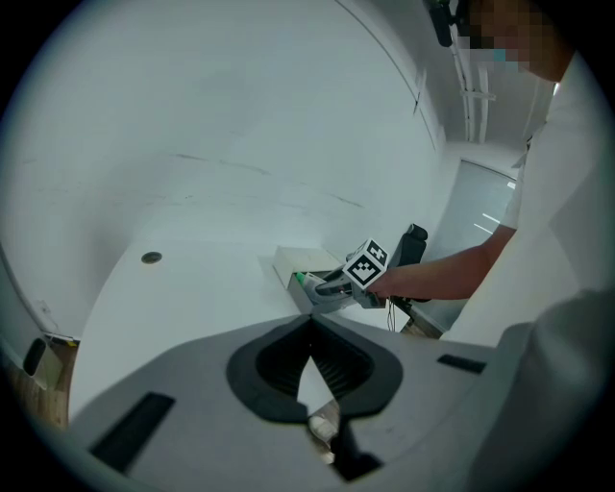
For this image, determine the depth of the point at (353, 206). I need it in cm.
84.4 cm
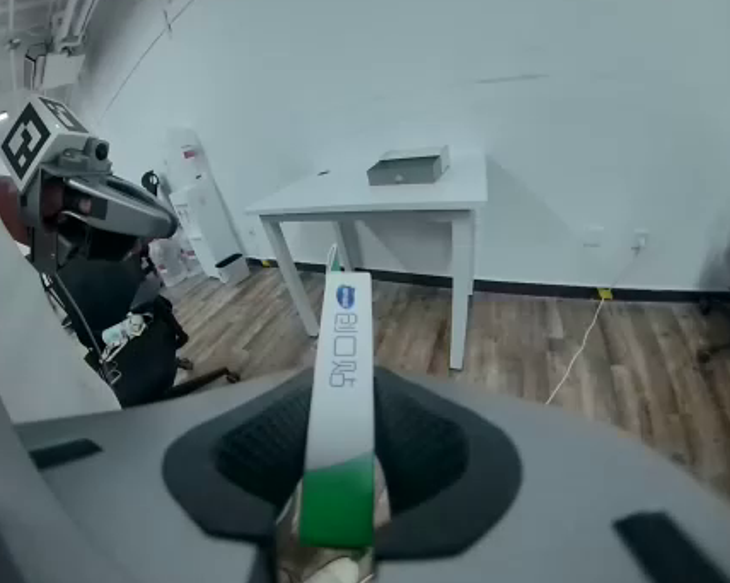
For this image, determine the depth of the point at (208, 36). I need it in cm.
92.8 cm
